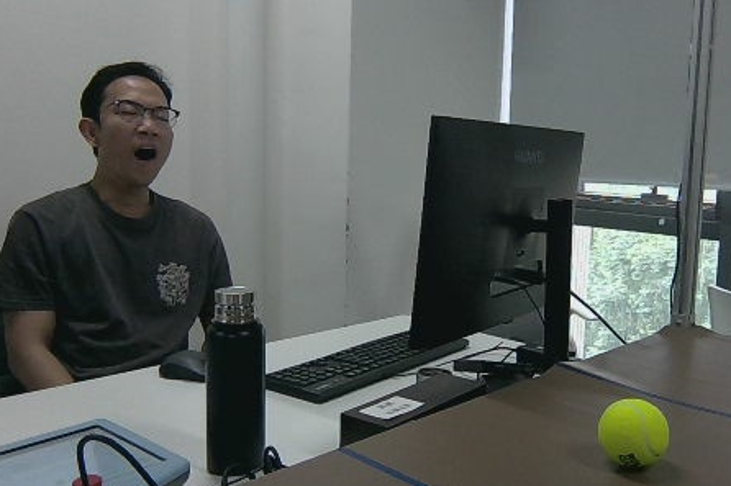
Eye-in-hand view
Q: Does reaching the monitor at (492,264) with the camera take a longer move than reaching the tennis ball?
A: yes
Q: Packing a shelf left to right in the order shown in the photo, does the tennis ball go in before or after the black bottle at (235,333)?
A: after
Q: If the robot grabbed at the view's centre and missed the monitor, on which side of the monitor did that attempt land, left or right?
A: left
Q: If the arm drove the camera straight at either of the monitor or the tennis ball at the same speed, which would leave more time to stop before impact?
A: the monitor
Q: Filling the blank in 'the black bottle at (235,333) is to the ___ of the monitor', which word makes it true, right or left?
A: left
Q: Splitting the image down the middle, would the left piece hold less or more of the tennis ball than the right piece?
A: less
